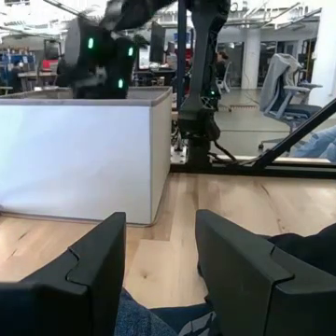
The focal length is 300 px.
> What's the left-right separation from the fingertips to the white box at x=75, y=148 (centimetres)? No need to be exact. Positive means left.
+11
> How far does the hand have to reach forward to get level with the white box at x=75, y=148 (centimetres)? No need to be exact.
37
